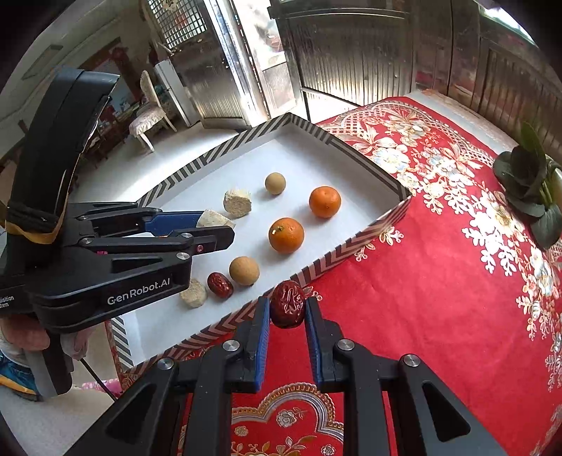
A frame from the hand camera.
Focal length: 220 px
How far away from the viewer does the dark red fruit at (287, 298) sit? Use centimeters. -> ~11.7 centimeters
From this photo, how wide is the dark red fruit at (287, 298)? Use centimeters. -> ~1.9 centimeters
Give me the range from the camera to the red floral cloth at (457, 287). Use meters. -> ~0.154 meters
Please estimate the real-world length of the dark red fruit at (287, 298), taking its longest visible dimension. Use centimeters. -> ~2.7 centimeters
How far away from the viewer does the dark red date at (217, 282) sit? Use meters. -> ~0.191 meters
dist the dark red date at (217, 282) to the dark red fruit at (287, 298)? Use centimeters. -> ~9.7 centimeters
